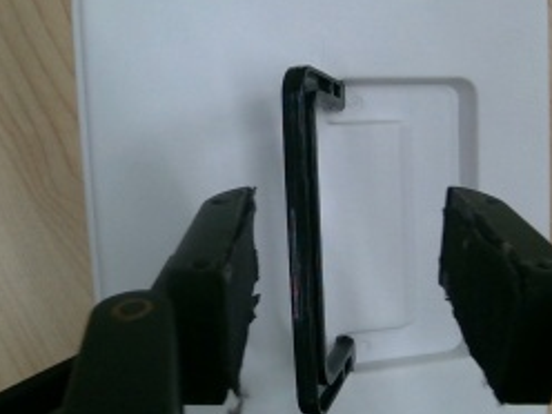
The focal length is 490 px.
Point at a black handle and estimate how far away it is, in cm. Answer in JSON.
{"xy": [303, 257], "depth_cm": 13.8}
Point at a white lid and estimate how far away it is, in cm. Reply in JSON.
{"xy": [174, 67], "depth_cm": 16.4}
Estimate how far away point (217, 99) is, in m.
0.17
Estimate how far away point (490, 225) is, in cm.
8.5
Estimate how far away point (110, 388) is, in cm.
5.6
